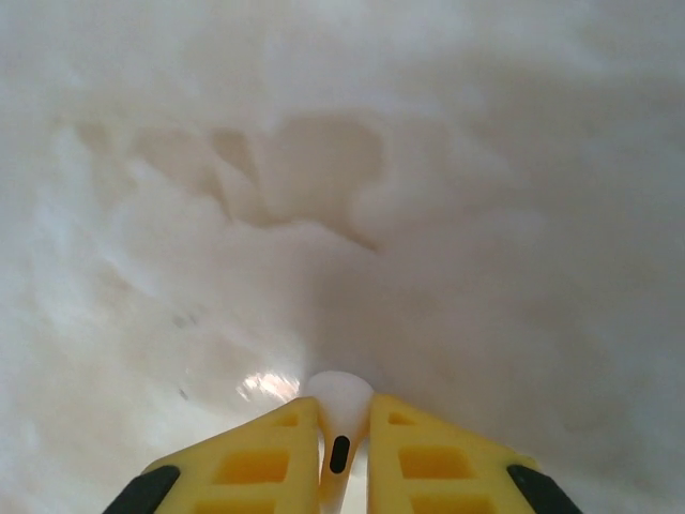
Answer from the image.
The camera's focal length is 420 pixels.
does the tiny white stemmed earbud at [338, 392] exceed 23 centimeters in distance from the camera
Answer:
no
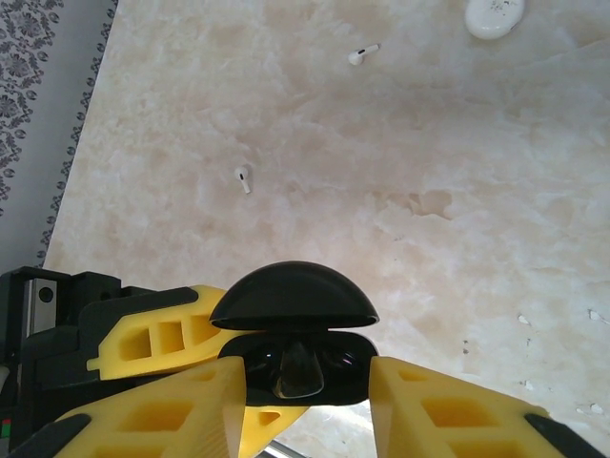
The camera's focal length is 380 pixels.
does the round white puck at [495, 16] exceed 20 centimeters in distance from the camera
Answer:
yes
